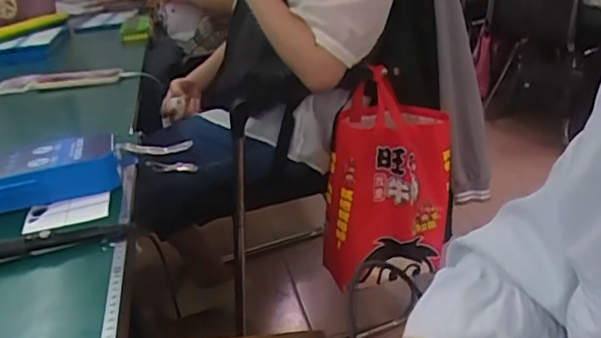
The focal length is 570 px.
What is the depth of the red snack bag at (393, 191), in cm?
116.7
